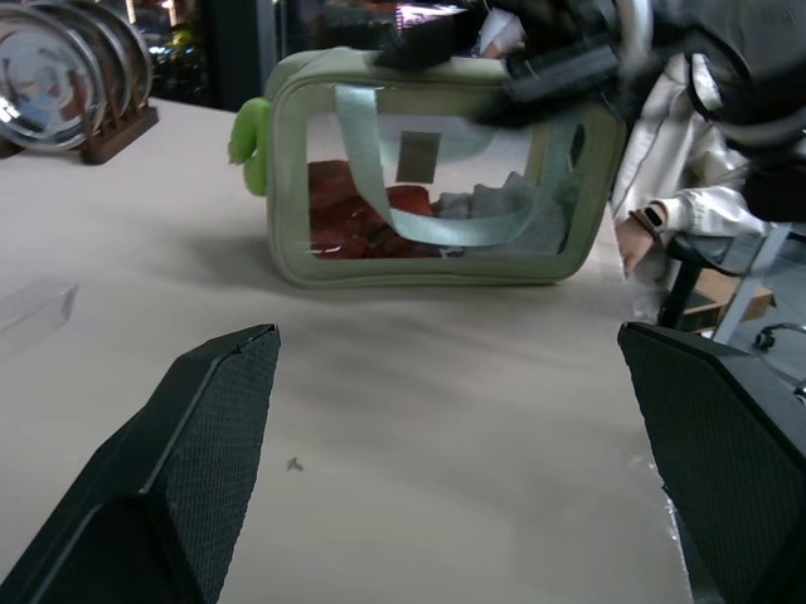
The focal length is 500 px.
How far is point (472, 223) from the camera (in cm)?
36.9
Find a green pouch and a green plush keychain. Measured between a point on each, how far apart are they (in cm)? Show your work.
Green pouch: at (435, 268), depth ≈ 38.9 cm
Green plush keychain: at (248, 139), depth ≈ 36.9 cm
Difference across the image ≈ 16.9 cm
Depth difference = 38.9 − 36.9 = 2.0 cm
Distance = √(difference across the image² + depth difference²) = √(16.9² + 2.0²) = 17.0 cm
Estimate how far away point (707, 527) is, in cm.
7.4
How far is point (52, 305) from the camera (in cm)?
32.8
